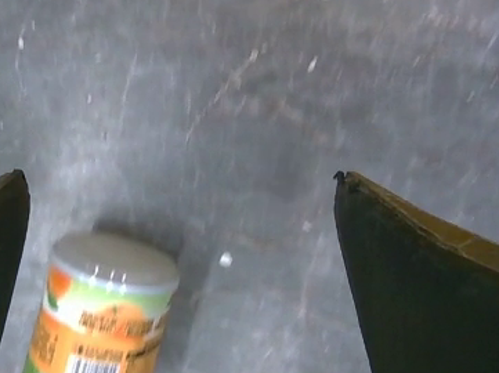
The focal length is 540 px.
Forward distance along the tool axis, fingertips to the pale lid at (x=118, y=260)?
51 mm
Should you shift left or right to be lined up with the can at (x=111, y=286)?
left
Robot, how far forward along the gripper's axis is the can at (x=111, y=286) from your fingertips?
31 mm
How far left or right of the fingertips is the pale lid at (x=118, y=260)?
left 36 mm
